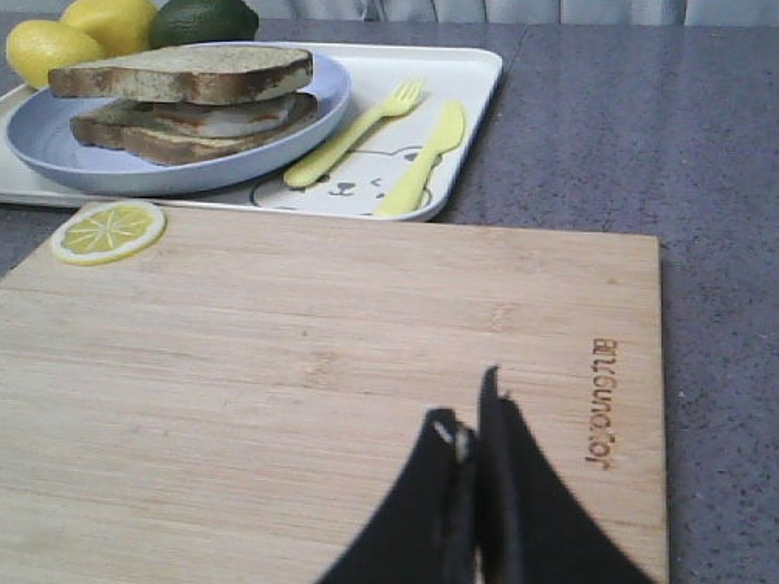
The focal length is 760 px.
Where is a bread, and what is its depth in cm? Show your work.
Pixel: (211, 72)
Edge pixels: (50, 74), (312, 74)
Span in the image = 312 - 50 = 262 px
Actual span ≈ 16.4 cm
Distance = focal length * actual span / span in the image = 760 * 16.4 / 262 = 47.6 cm
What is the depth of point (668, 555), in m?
0.265
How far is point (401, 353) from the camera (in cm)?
33.0
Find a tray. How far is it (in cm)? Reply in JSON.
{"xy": [462, 75], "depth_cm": 60.9}
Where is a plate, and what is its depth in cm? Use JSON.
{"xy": [39, 137], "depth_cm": 51.0}
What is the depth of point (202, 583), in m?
0.249
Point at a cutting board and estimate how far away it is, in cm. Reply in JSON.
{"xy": [197, 408], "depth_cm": 31.1}
